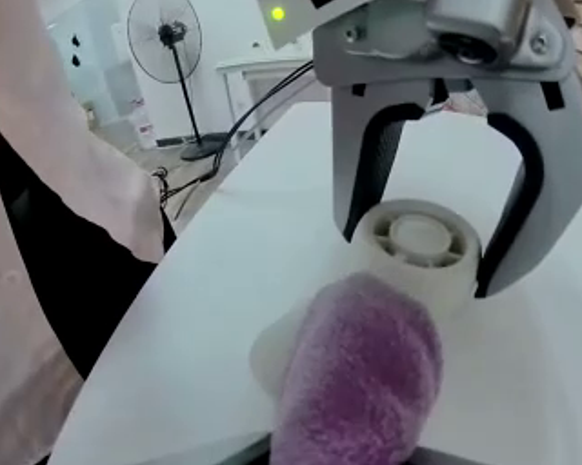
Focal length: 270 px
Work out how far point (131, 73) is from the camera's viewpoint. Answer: 2.56 m
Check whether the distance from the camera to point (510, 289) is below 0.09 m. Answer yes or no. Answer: no
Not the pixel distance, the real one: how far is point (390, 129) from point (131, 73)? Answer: 3.37 m
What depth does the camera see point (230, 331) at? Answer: 0.15 m
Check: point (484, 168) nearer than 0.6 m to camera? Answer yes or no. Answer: yes
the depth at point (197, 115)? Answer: 2.56 m
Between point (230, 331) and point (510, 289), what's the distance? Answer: 0.19 m
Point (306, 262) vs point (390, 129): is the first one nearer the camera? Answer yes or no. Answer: no
